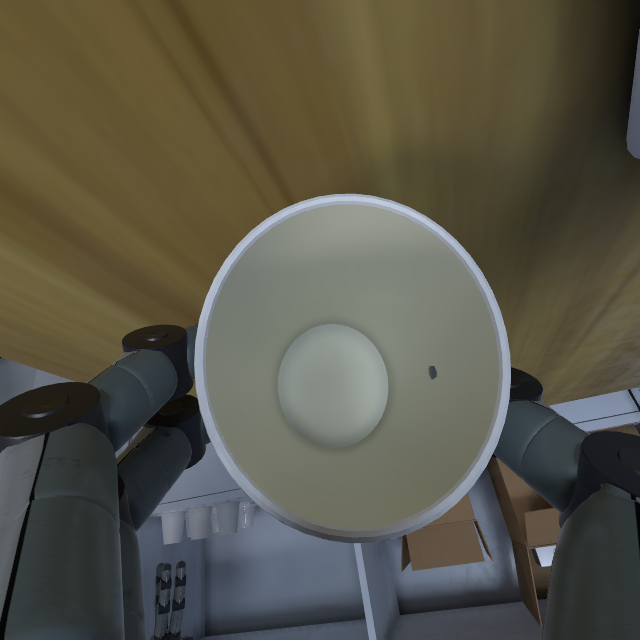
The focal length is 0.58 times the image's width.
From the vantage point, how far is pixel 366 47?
119 mm

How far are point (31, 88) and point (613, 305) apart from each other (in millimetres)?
392

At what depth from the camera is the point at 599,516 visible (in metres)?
0.063

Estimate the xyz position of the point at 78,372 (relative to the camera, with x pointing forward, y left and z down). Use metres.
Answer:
(0.286, 0.180, 0.039)

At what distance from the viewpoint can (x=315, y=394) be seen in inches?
6.47

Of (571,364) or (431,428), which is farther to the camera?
(571,364)

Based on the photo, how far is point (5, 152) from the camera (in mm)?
131

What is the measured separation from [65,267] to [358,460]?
0.163 metres

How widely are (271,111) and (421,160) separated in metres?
0.065

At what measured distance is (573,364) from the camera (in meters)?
0.454

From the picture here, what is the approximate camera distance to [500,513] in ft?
4.107

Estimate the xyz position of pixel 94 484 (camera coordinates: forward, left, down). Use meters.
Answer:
(0.057, 0.033, 0.024)

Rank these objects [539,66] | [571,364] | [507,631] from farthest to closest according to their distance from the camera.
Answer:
1. [507,631]
2. [571,364]
3. [539,66]

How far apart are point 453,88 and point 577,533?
13.6 cm

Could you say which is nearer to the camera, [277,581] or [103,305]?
[103,305]

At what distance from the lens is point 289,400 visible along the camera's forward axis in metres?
0.163

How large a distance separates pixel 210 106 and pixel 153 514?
4.529ft

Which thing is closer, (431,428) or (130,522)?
(130,522)

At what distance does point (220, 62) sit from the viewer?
11.6 centimetres

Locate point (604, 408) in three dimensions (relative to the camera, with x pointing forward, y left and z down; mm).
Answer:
(951, -704, 219)

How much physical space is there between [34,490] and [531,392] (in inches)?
4.01

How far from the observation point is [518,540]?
1016 millimetres

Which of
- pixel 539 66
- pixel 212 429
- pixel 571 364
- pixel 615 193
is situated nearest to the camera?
pixel 212 429
